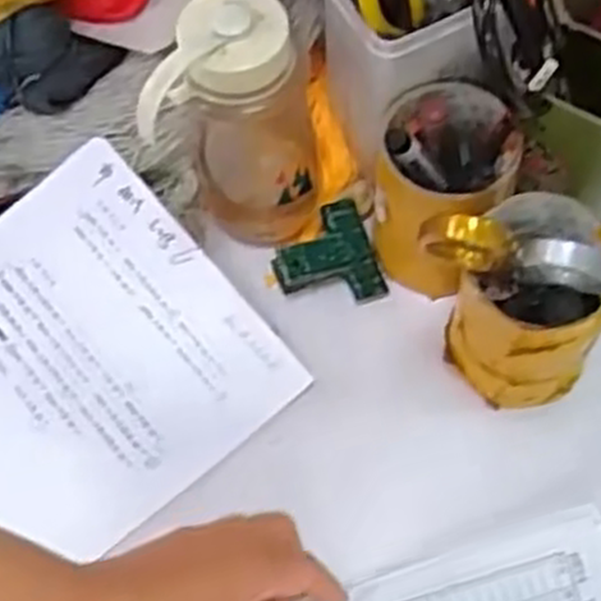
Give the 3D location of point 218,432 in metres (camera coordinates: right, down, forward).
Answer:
(-0.050, 0.081, 0.580)

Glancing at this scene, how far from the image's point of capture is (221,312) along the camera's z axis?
0.604m

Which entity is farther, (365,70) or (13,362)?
(13,362)

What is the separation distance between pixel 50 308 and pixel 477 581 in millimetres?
312

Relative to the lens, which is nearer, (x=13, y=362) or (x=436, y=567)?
(x=436, y=567)

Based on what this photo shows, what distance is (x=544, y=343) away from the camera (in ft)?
1.564

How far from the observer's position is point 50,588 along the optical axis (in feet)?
1.344

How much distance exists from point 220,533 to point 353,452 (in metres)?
0.119

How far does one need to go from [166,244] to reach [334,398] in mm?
148

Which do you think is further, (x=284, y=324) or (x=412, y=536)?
(x=284, y=324)

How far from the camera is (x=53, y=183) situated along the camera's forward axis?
0.620 metres

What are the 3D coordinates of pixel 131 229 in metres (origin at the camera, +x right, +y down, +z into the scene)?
(-0.109, -0.047, 0.616)

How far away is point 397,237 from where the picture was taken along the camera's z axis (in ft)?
1.879

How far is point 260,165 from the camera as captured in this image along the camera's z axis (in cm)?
62.3

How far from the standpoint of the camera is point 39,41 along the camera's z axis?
0.584m

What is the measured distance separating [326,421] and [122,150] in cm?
21.9

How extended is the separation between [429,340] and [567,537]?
0.491 ft

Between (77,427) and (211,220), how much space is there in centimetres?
15.9

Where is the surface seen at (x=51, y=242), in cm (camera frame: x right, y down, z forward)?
(-16.0, -3.8, 61.8)

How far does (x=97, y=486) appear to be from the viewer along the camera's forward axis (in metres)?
0.573

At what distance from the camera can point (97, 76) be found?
60.4 centimetres
